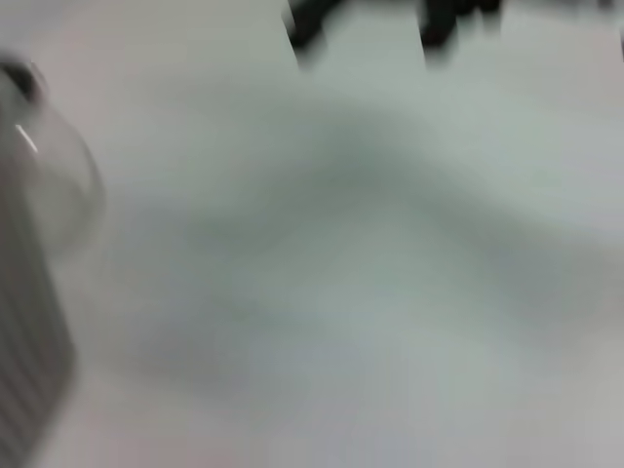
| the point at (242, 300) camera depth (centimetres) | 37 |
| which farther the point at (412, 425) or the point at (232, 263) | point at (232, 263) |
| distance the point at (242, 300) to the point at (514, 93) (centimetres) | 32 |
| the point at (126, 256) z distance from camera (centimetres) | 38 |
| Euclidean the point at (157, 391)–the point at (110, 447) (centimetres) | 4 |
